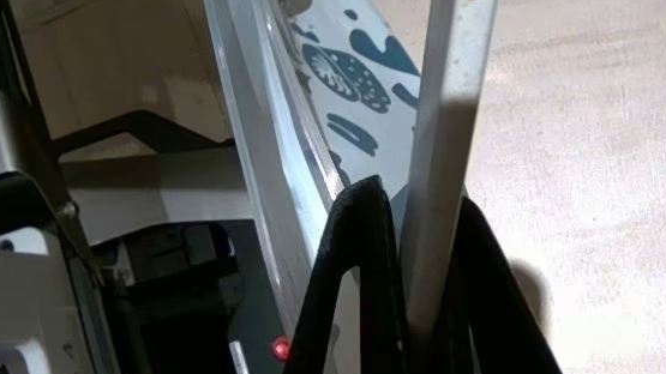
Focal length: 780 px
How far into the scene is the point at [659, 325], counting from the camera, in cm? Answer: 24.2 cm
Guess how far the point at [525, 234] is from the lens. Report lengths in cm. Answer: 25.3 cm
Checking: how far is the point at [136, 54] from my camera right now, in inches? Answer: 43.8 in
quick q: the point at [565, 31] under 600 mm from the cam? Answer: yes
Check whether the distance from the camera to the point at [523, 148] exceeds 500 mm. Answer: no
